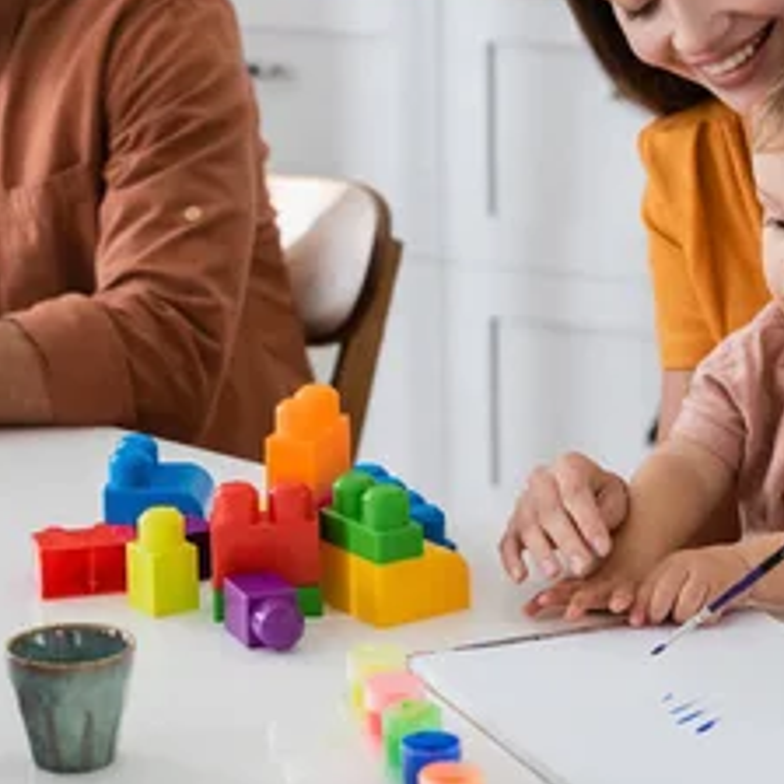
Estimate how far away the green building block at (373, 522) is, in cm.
160.9
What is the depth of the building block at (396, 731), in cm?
136.4
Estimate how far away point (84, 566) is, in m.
1.670
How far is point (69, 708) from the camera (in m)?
1.367
